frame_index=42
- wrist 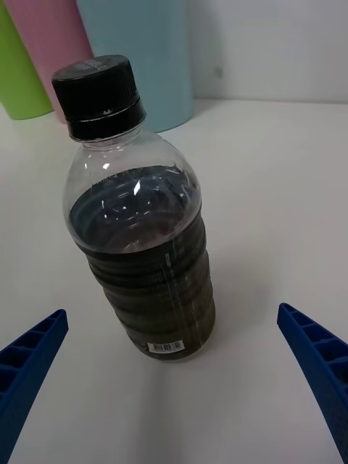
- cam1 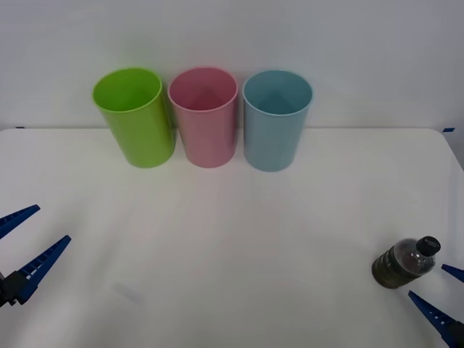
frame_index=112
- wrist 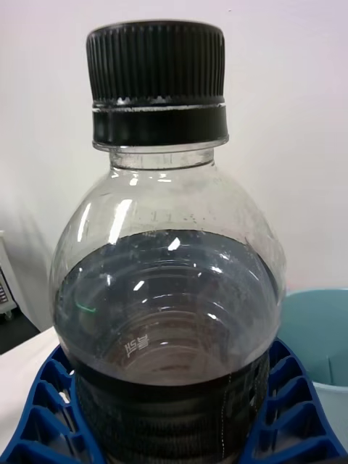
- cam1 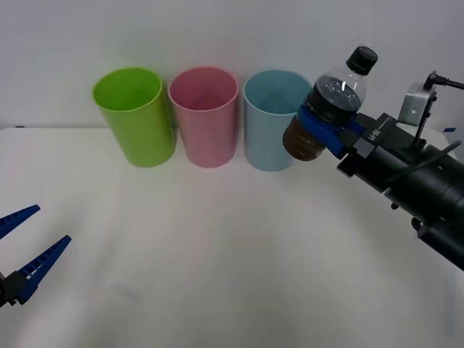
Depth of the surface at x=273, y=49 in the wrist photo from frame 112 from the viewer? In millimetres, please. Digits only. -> 328
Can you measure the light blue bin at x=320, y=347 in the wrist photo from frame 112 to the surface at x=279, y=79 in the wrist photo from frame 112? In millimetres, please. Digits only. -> 335
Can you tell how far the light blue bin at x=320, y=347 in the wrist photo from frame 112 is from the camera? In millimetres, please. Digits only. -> 358
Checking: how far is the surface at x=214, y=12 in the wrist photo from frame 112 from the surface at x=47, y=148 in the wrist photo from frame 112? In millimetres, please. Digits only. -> 691
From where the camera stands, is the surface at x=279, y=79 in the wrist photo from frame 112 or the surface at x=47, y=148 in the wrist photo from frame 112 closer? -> surface at x=279, y=79 in the wrist photo from frame 112
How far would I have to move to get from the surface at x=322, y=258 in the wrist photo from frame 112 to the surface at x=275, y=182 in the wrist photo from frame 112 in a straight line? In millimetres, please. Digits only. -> 119
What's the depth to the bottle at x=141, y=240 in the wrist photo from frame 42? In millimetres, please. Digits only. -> 122
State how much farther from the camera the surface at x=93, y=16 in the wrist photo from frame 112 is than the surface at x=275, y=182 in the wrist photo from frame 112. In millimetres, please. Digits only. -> 149
